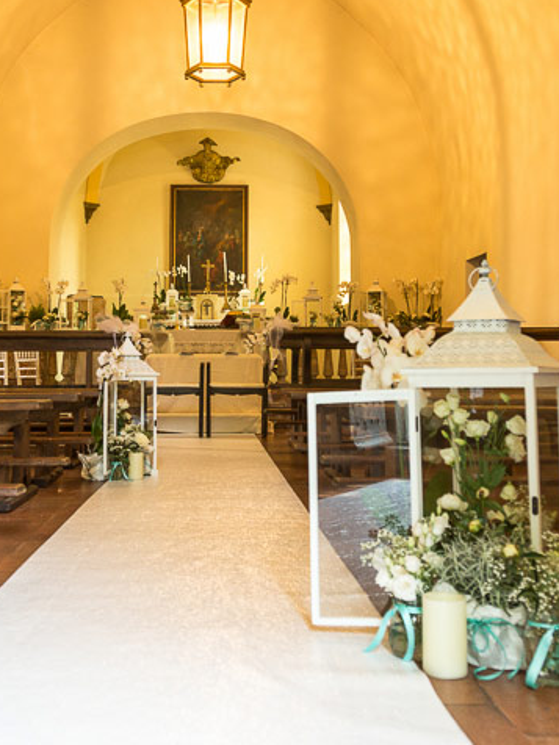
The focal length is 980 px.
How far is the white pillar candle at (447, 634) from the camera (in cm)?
224.2
